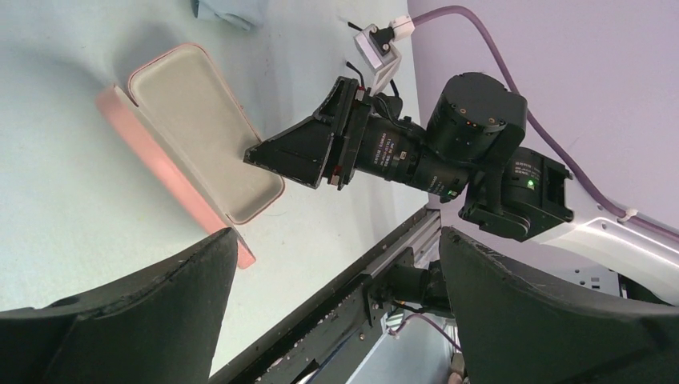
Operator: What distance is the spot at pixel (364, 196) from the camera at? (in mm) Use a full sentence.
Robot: In this image, the depth of the spot at pixel (364, 196) is roughly 578 mm.
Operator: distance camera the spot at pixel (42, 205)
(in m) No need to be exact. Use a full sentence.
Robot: The z-distance from the camera to the spot at pixel (42, 205) is 0.22 m.
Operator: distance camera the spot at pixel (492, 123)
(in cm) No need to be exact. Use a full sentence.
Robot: The depth of the spot at pixel (492, 123) is 25 cm.
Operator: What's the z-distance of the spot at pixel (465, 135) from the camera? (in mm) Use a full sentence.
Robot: The camera is separated from the spot at pixel (465, 135) by 265 mm.
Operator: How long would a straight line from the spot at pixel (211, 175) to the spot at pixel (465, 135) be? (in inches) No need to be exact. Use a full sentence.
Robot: The spot at pixel (211, 175) and the spot at pixel (465, 135) are 9 in apart.
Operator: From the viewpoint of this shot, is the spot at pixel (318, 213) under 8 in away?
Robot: Nope
